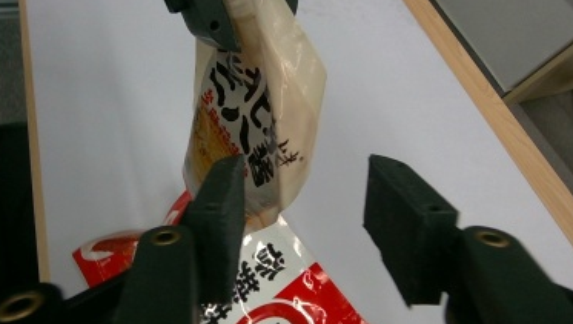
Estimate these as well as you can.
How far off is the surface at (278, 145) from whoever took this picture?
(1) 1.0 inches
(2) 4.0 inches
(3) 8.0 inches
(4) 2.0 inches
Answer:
2
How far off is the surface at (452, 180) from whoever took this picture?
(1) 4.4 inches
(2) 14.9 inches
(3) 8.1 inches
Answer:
2
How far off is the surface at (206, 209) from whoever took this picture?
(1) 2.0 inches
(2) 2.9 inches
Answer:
2
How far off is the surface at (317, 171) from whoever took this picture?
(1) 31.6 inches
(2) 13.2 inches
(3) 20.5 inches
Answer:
2
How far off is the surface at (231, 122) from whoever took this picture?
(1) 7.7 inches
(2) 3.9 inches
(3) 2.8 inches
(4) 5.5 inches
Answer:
4
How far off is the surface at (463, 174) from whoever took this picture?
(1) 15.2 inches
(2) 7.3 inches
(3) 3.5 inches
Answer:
1
